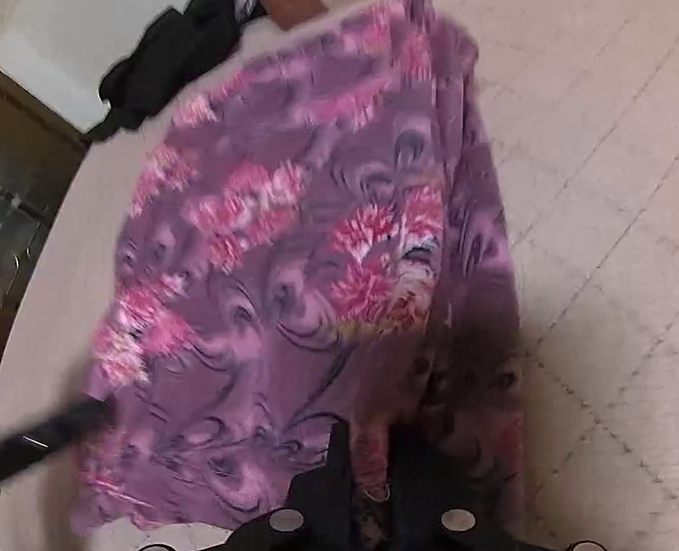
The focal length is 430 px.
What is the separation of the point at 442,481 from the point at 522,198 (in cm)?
11.8

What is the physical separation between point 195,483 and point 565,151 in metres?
0.198

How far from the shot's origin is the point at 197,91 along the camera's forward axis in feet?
1.646

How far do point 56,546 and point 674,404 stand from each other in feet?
1.226

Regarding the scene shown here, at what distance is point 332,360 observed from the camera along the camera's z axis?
126 millimetres

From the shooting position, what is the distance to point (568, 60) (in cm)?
18.6

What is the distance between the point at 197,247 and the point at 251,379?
0.080 meters

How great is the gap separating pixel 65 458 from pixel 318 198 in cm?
27.8

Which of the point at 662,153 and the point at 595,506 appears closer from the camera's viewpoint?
the point at 595,506

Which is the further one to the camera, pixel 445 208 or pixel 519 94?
pixel 519 94

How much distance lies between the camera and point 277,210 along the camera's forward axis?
179mm

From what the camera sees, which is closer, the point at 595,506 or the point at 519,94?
the point at 595,506

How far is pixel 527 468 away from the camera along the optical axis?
0.105 meters

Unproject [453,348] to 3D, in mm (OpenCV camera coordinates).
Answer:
(35, 22, 127)

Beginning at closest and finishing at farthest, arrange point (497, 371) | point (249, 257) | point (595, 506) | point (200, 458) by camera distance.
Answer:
point (595, 506)
point (497, 371)
point (200, 458)
point (249, 257)

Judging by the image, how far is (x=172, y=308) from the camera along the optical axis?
0.181 metres

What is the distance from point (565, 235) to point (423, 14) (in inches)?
5.92

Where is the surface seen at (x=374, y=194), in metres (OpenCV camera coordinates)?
(0.013, -0.030, 0.154)

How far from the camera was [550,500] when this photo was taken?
97 mm

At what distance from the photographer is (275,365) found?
13.6 cm

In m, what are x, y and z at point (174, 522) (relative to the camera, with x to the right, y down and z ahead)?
(-0.072, 0.103, 0.150)

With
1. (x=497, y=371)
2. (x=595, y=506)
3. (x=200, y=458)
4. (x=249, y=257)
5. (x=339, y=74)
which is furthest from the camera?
(x=339, y=74)

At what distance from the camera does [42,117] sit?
922mm
